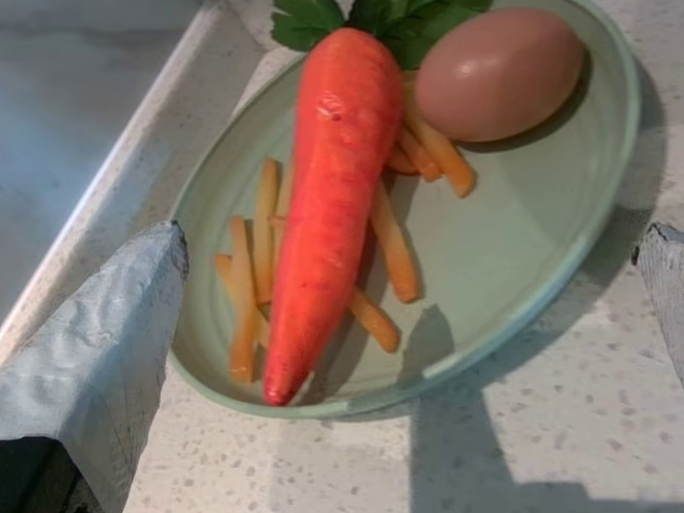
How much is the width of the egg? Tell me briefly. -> Width-wise, the egg comes in at 2.3 inches.
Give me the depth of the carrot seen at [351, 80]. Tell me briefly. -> Relative to the camera, the carrot seen at [351, 80] sits at a depth of 8.7 inches.
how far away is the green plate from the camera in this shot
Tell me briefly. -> From the viewpoint of this photo, the green plate is 7.9 inches away.
